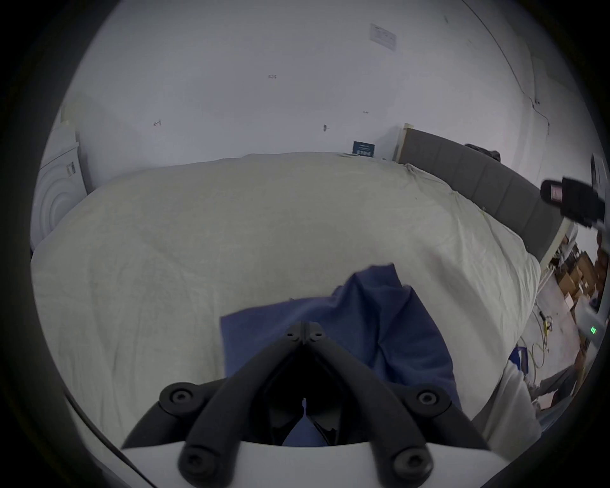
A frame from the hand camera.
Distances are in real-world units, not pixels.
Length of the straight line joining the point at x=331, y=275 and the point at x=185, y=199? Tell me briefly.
About 423 mm apart.
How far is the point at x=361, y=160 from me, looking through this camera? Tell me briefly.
Roughly 911 mm.
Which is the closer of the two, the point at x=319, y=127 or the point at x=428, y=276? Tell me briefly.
the point at x=428, y=276
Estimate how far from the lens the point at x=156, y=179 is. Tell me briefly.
Approximately 543 mm.
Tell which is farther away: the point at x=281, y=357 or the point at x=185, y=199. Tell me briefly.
The point at x=185, y=199 is further away.
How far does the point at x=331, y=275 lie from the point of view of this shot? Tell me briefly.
I'd estimate 265 mm.
